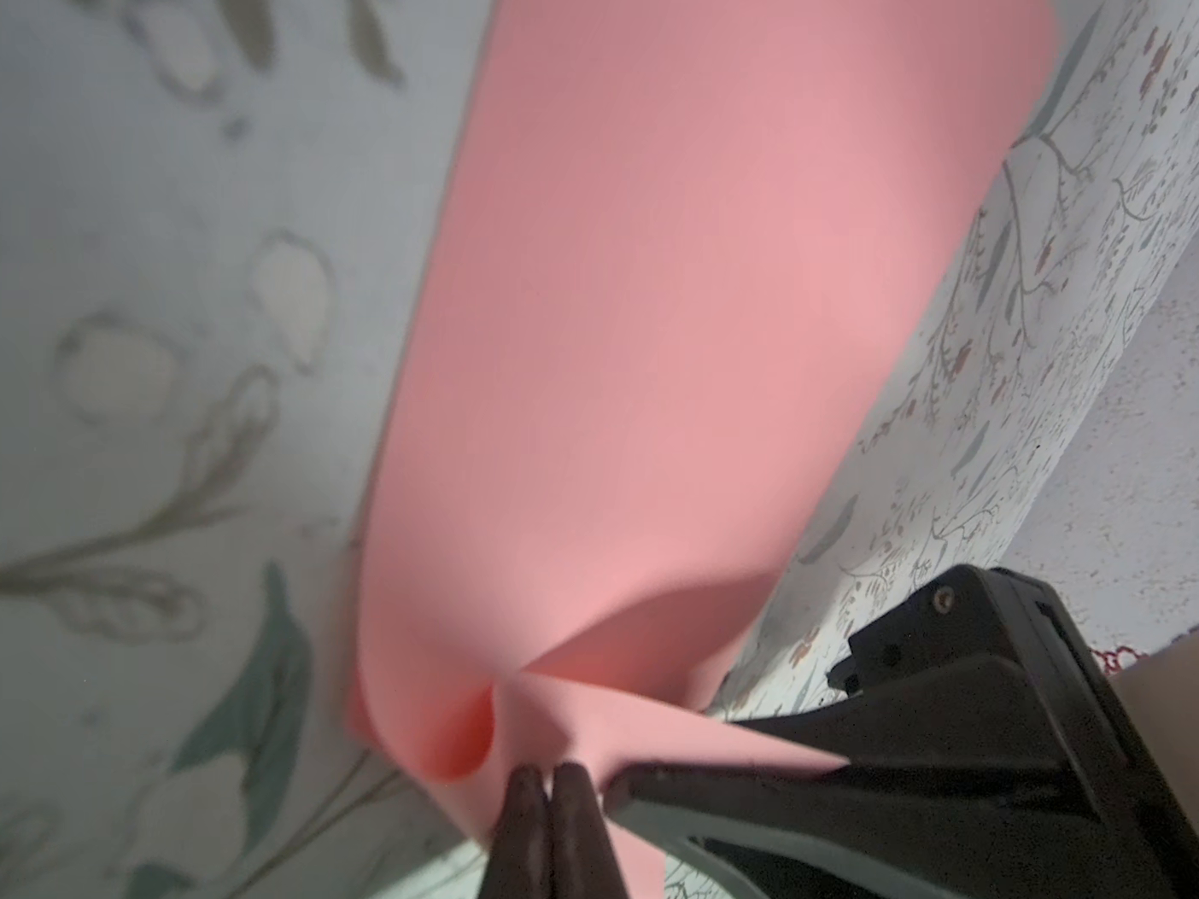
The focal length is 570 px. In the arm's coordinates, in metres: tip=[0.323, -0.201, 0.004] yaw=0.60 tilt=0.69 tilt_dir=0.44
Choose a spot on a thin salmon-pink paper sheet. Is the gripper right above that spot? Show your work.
Thin salmon-pink paper sheet: at (736, 138)
Going straight down, the gripper lands at: (531, 777)
Gap right in the picture ≈ 0.028 m
Gap up in the picture ≈ 0.089 m
Picture right, in the arm's axes = (cos(yaw), sin(yaw)) = (cos(0.60), sin(0.60)) = (0.825, 0.565)
Picture up, in the arm's axes = (-sin(yaw), cos(yaw)) = (-0.565, 0.825)
Move = gap right × picture right + gap up × picture up = 0.028 × (0.825, 0.565) + 0.089 × (-0.565, 0.825) = (-0.027, 0.089) m
Goal = tip + move = (0.323, -0.201) + (-0.027, 0.089) = (0.296, -0.112) m
Distance to move = √((-0.027)² + 0.089²) = 0.093 m
Lined up (within 0.02 m)? 0.093 ≥ 0.02, so no
